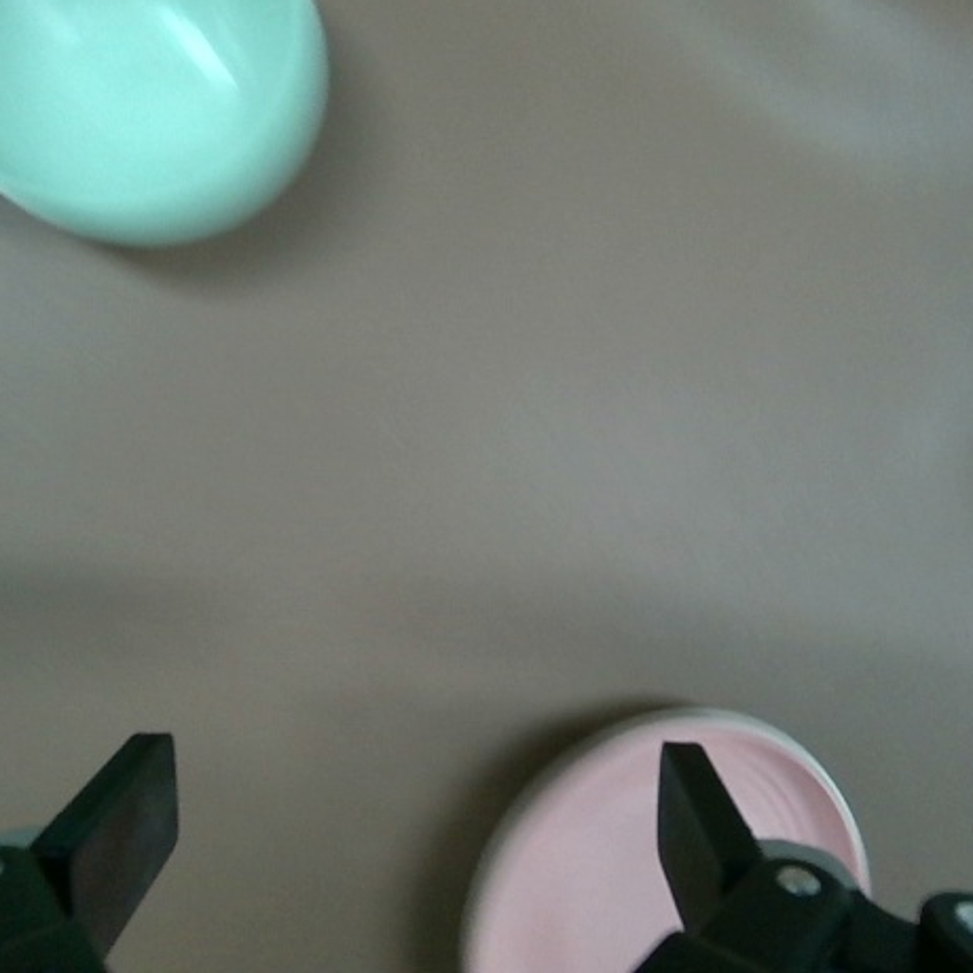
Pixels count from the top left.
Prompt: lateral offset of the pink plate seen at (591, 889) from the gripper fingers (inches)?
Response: right 2.5 in

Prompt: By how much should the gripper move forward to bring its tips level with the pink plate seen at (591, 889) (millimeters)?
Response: 181 mm

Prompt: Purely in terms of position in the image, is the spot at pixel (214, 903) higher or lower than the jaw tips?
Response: lower

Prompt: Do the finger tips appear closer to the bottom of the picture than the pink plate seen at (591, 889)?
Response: no

